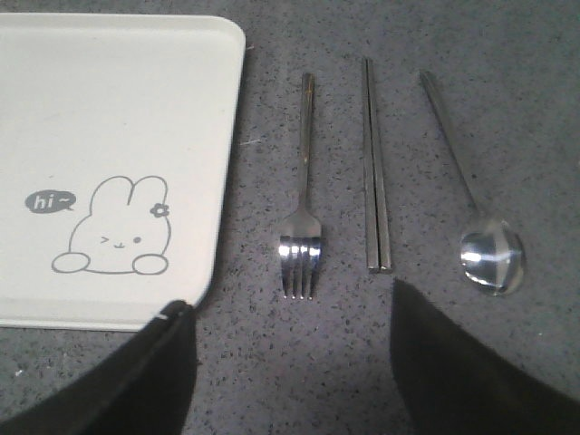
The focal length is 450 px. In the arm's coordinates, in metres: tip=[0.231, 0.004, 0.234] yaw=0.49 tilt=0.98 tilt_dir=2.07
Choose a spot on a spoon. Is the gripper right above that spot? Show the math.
Spoon: at (488, 254)
Where the gripper would land: (303, 421)
Error right in the image ≈ 0.111 m
Error up in the image ≈ 0.086 m
Image right, in the arm's axes = (cos(yaw), sin(yaw)) = (cos(0.49), sin(0.49)) = (0.882, 0.471)
Image up, in the arm's axes = (-sin(yaw), cos(yaw)) = (-0.471, 0.882)
Move = error right * image right + error up * image up = 0.111 * (0.882, 0.471) + 0.086 * (-0.471, 0.882) = (0.057, 0.128) m
Target = tip + move = (0.231, 0.004) + (0.057, 0.128) = (0.288, 0.132) m
Distance to move = sqrt(0.057^2 + 0.128^2) = 0.140 m
Lined up (within 0.02 m)? 0.140 >= 0.02, so no
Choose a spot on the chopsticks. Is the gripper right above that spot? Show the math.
Chopsticks: at (374, 173)
Where the gripper would land: (303, 421)
Error right in the image ≈ 0.052 m
Error up in the image ≈ 0.147 m
Image right, in the arm's axes = (cos(yaw), sin(yaw)) = (cos(0.49), sin(0.49)) = (0.882, 0.471)
Image up, in the arm's axes = (-sin(yaw), cos(yaw)) = (-0.471, 0.882)
Move = error right * image right + error up * image up = 0.052 * (0.882, 0.471) + 0.147 * (-0.471, 0.882) = (-0.023, 0.154) m
Target = tip + move = (0.231, 0.004) + (-0.023, 0.154) = (0.208, 0.158) m
Distance to move = sqrt((-0.023)^2 + 0.154^2) = 0.156 m
Lined up (within 0.02 m)? 0.156 >= 0.02, so no
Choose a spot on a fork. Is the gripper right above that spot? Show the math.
Fork: at (304, 182)
Where the gripper would land: (303, 421)
Error right in the image ≈ 0.006 m
Error up in the image ≈ 0.141 m
Image right, in the arm's axes = (cos(yaw), sin(yaw)) = (cos(0.49), sin(0.49)) = (0.882, 0.471)
Image up, in the arm's axes = (-sin(yaw), cos(yaw)) = (-0.471, 0.882)
Move = error right * image right + error up * image up = 0.006 * (0.882, 0.471) + 0.141 * (-0.471, 0.882) = (-0.061, 0.127) m
Target = tip + move = (0.231, 0.004) + (-0.061, 0.127) = (0.170, 0.131) m
Distance to move = sqrt((-0.061)^2 + 0.127^2) = 0.141 m
Lined up (within 0.02 m)? 0.141 >= 0.02, so no
